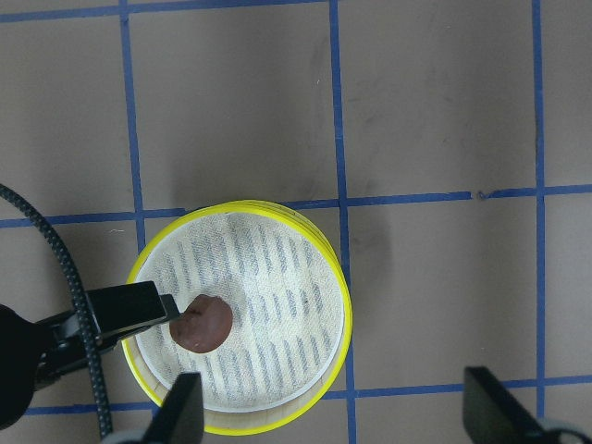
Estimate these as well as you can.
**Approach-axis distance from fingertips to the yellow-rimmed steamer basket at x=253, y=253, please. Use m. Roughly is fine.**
0.28 metres

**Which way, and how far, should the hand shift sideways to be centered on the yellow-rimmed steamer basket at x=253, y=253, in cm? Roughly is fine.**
6 centimetres to the left

